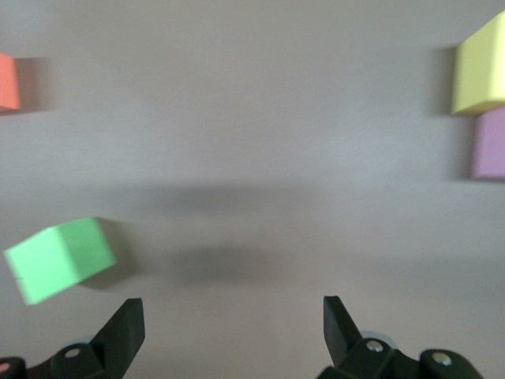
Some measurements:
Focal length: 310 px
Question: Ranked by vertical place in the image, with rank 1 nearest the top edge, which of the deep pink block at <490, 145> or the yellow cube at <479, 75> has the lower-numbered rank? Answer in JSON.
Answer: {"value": "the yellow cube"}

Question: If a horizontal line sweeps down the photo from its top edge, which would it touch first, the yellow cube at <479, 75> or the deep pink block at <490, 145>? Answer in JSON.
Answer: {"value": "the yellow cube"}

